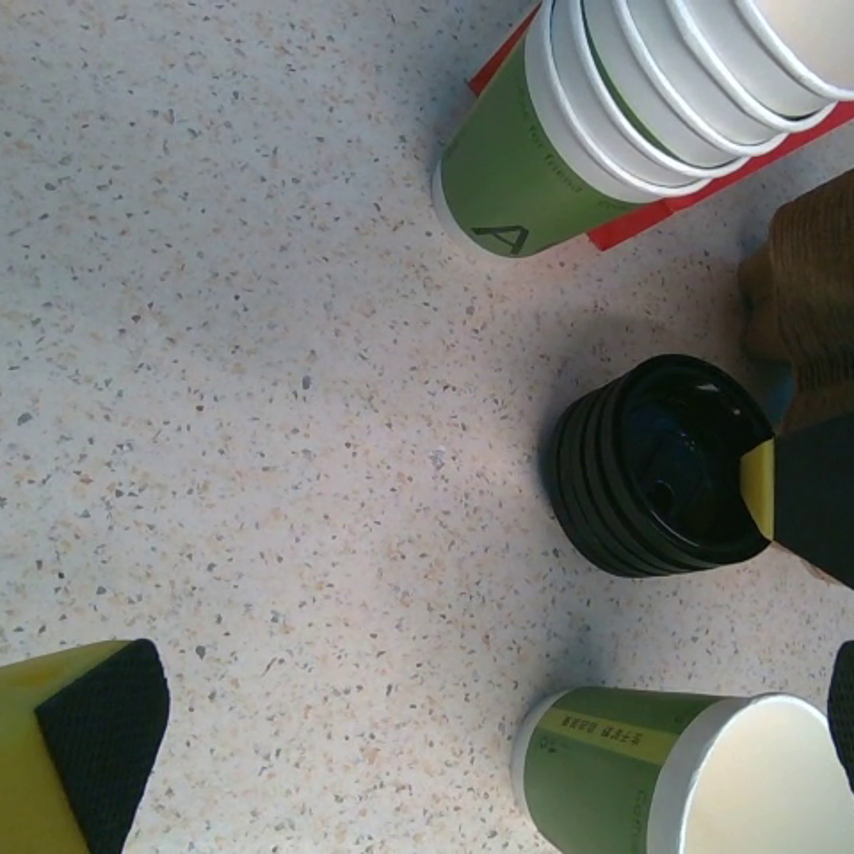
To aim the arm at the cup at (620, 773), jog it two inches right and five inches down.
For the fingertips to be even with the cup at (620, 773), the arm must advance three inches.
